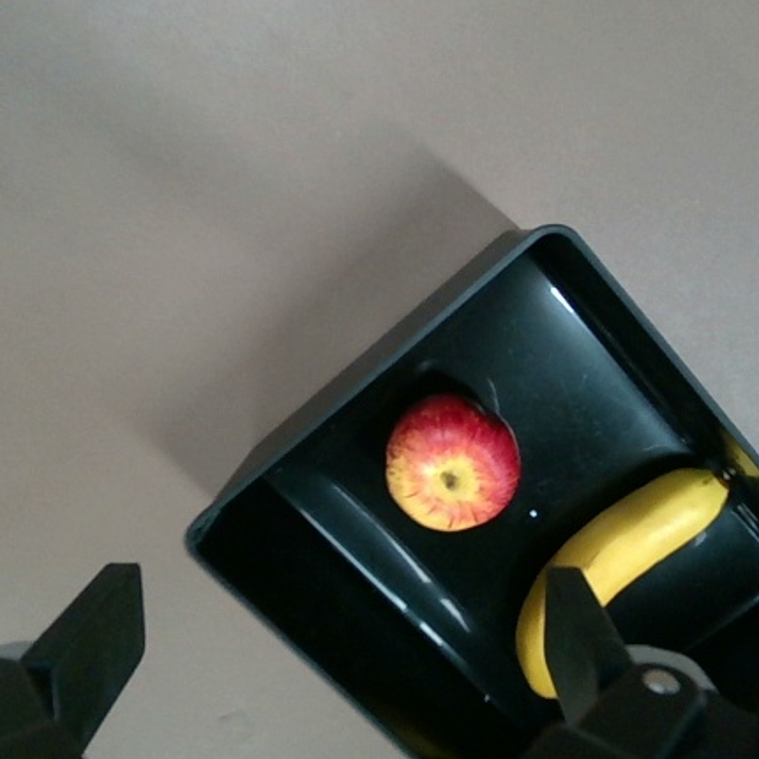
To stop the apple from being pushed sideways into the banana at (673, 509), which side of the apple should a stopper go on, left or right, as the camera sees it?
[a] left
[b] right
Answer: [b]
To group a napkin with the banana, which side of the photo, right or left, should it be placed on?
[a] left
[b] right
Answer: [b]
